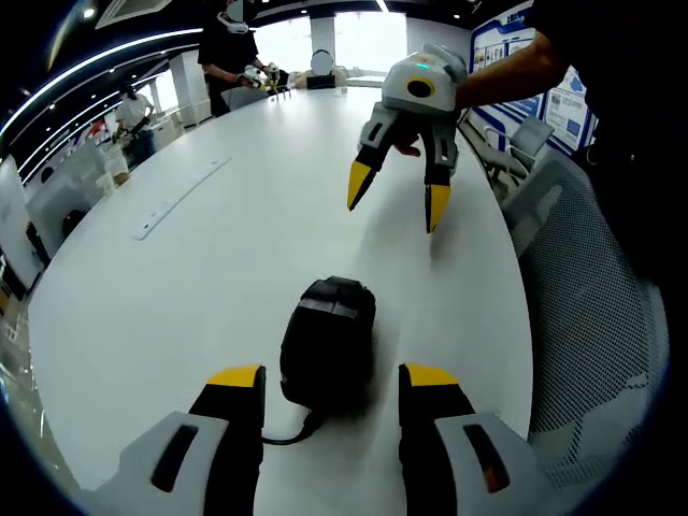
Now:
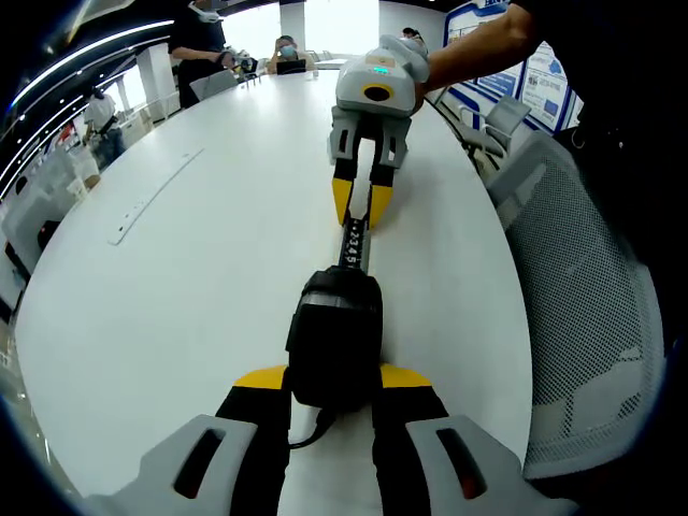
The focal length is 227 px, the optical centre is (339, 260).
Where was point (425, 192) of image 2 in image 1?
hidden
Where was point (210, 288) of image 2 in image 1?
[225, 287]
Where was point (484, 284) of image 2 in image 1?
[490, 303]
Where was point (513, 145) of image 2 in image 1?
[537, 167]
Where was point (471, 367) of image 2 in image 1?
[469, 384]
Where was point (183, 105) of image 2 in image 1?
[214, 114]
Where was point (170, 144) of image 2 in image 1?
[199, 150]
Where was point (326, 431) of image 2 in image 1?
[314, 431]
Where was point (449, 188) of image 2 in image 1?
[465, 208]
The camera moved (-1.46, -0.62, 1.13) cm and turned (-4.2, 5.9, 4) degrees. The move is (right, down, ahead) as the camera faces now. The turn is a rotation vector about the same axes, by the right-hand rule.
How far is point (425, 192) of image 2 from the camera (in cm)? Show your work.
Same point in image 1: hidden, so can't triangulate
Estimated depth ≈ 30.7 cm
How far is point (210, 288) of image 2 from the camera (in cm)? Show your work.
Same point in image 1: (225, 287)
Lens distortion: too large to triangulate
Estimated depth ≈ 20.9 cm
